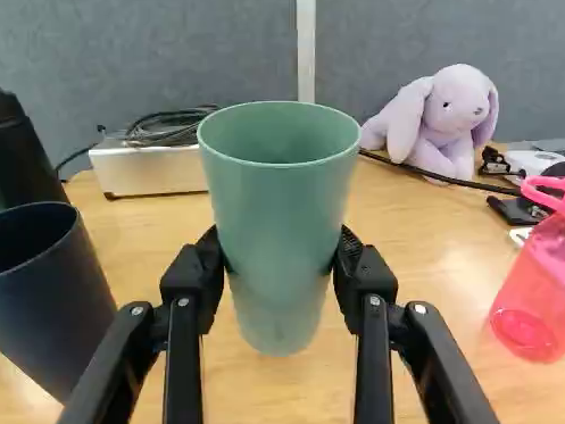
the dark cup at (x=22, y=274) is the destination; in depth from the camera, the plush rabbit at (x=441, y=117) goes closer
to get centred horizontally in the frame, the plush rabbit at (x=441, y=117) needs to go left.
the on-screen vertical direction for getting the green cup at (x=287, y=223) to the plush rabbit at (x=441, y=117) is up
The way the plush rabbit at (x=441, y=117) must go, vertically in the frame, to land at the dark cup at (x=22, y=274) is down.
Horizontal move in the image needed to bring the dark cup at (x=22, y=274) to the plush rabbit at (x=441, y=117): right.
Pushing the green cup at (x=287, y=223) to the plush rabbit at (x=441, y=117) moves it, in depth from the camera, farther
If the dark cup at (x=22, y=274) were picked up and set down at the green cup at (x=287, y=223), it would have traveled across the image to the right.
